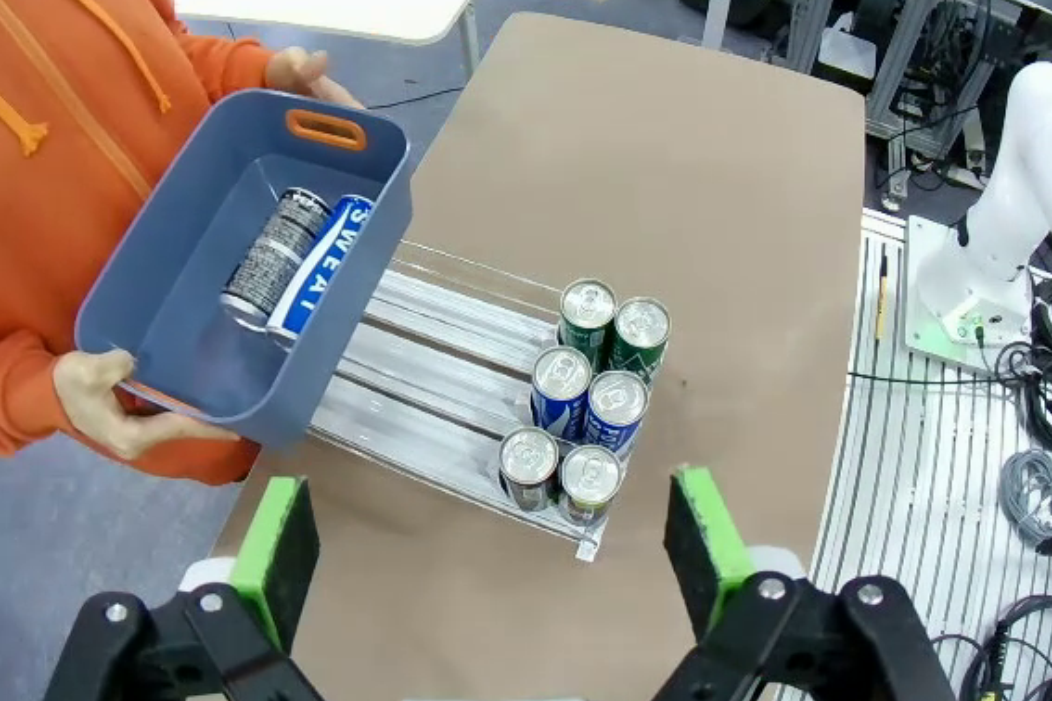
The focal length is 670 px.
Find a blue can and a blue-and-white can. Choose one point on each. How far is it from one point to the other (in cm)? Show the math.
Blue can: at (561, 375), depth ≈ 56.9 cm
Blue-and-white can: at (620, 397), depth ≈ 55.5 cm
Difference in the image plane ≈ 5.3 cm
Depth difference = 56.9 - 55.5 = 1.4 cm
Straight-line distance = √(difference in the image plane² + depth difference²) = √(5.3² + 1.4²) = 5.5 cm
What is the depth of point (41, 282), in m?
0.49
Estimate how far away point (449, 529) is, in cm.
64.1
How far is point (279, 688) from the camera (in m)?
0.08
